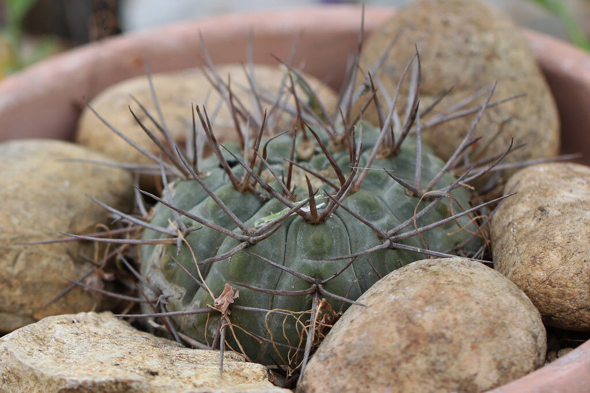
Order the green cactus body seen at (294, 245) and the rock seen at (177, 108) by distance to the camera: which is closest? green cactus body
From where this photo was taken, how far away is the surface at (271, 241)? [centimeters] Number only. 18.4
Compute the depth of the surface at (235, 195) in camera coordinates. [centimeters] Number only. 19.6
